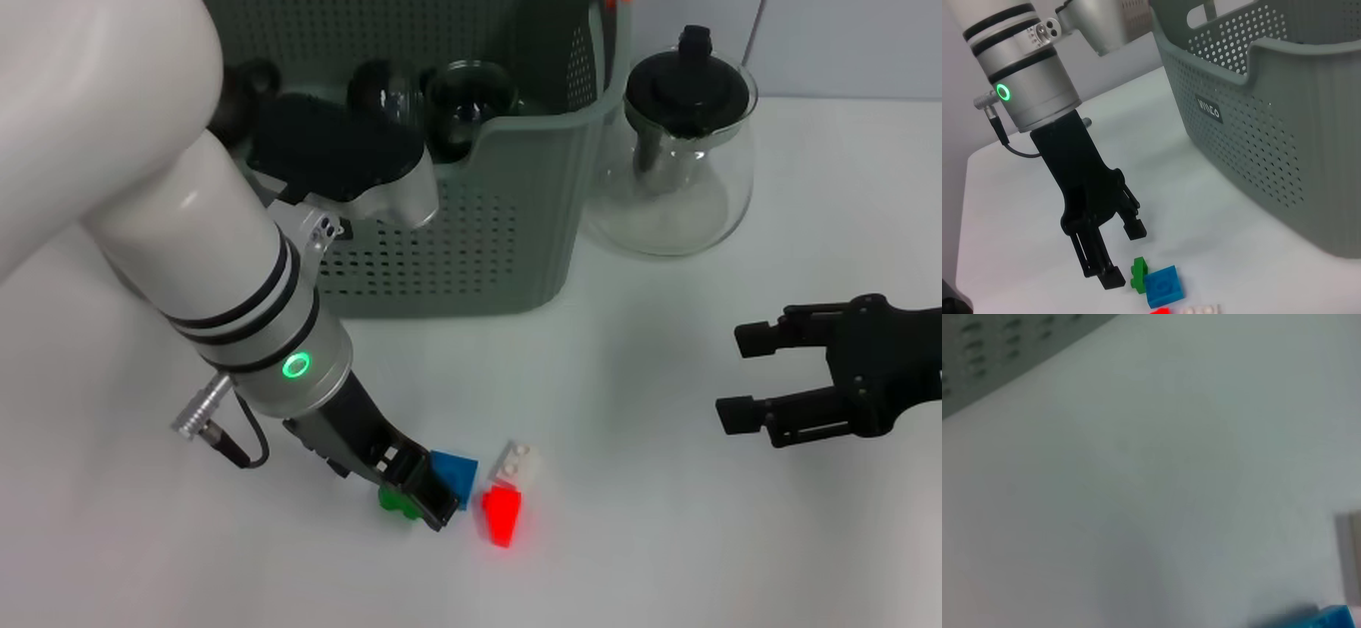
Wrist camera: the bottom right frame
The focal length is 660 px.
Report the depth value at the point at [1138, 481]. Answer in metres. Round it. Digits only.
0.21
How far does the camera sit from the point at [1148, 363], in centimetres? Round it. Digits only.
22
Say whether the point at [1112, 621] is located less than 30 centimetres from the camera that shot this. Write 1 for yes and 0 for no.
1
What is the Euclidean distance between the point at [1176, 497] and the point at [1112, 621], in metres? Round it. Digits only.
0.04
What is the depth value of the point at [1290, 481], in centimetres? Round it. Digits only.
22
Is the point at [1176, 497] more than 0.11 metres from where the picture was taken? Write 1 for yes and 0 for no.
1
